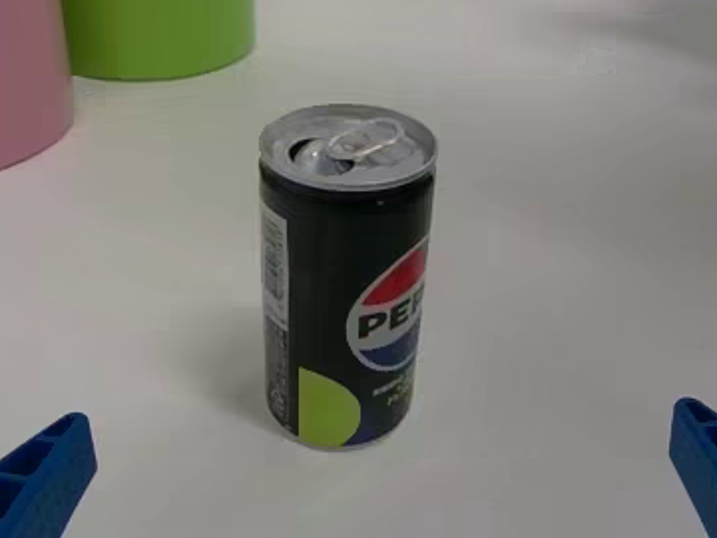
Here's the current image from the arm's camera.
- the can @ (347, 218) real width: 5 cm
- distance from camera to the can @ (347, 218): 21 cm
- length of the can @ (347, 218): 11 cm
